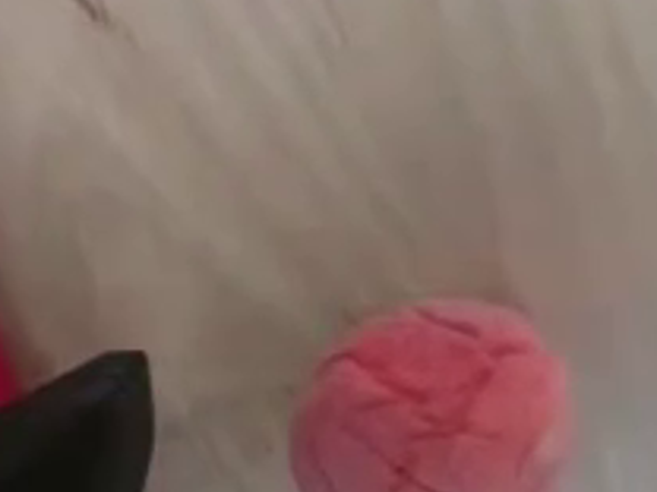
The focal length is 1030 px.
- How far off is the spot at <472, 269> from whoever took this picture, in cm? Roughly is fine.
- 11 centimetres
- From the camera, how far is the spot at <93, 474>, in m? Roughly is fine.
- 0.09 metres
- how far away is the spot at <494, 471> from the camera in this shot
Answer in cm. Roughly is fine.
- 9 centimetres
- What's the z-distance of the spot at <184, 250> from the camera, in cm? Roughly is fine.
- 12 centimetres
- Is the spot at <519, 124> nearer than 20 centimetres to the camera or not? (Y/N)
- Y
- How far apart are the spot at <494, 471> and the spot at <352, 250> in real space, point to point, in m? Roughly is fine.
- 0.03 metres
